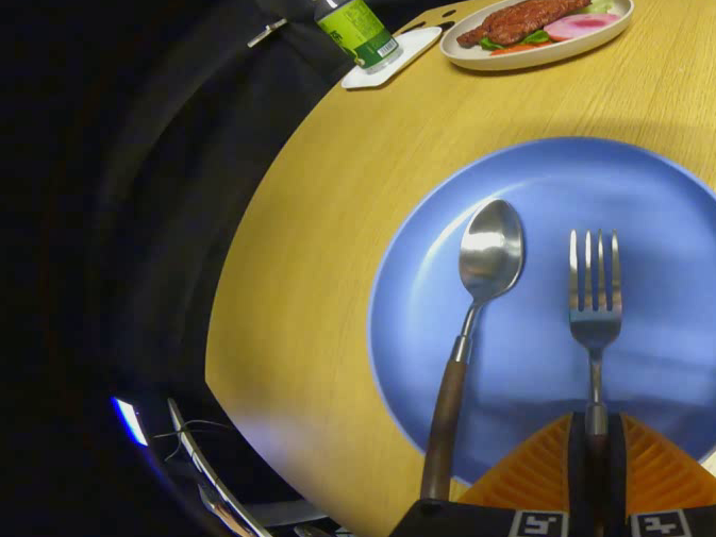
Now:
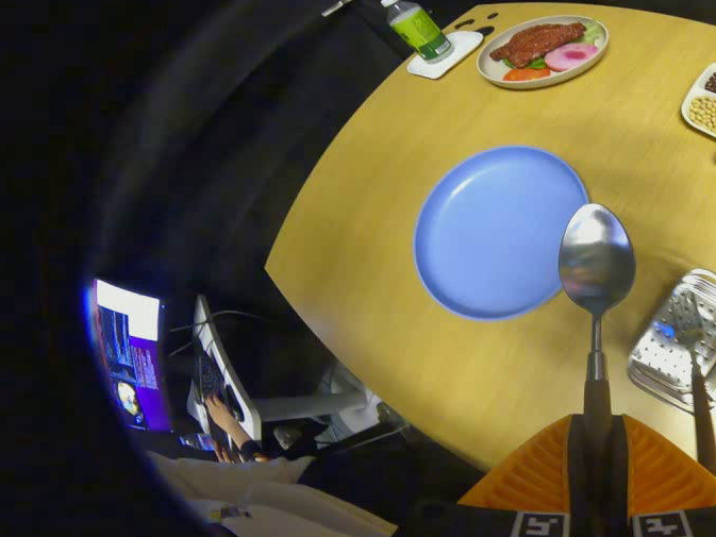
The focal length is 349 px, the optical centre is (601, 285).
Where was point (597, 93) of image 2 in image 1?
[644, 62]
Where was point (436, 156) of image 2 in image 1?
[392, 187]
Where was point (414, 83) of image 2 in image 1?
[350, 100]
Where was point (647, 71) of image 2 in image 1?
[698, 37]
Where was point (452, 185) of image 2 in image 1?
[429, 230]
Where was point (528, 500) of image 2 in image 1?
on the gripper
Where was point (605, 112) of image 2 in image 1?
[673, 84]
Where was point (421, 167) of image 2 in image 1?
[369, 209]
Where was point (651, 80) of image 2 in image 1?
[712, 46]
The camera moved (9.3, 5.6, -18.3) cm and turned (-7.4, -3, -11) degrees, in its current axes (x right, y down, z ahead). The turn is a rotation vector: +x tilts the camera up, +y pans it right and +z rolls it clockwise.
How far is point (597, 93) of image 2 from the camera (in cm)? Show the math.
Match in image 1: (644, 62)
Lens distortion: too large to triangulate
Depth by eye: about 38.0 cm
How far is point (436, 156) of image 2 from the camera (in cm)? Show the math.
Match in image 1: (392, 187)
Lens distortion: too large to triangulate
Depth by eye: about 39.4 cm
